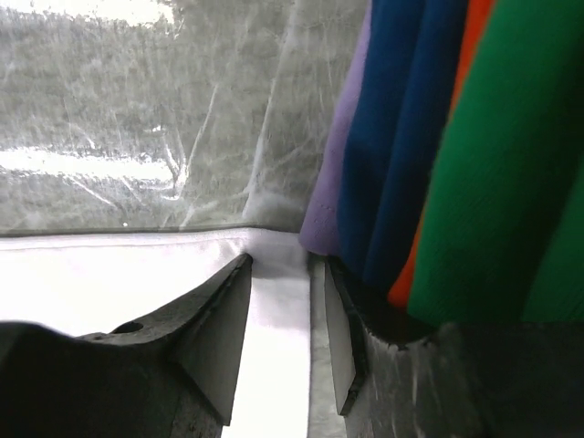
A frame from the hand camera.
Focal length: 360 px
the surface at x=102, y=297 camera depth (inches)	6
distance from camera to the surface at x=128, y=55 (inches)	4
the surface at x=416, y=328 depth estimate (inches)	3
farther object (the surface at x=162, y=410 | the surface at x=83, y=182)	surface at x=83, y=182
measured depth of the surface at x=331, y=293 (inches)	5
depth at the surface at x=28, y=153 (inches)	5
